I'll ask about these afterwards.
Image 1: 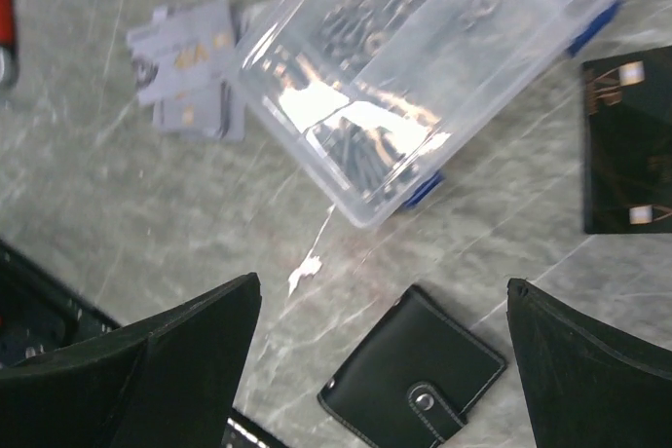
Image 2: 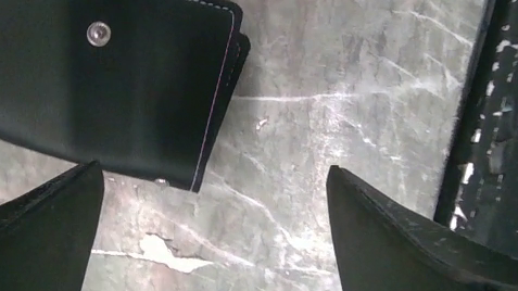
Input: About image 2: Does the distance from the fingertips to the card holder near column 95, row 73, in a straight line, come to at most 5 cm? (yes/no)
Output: No
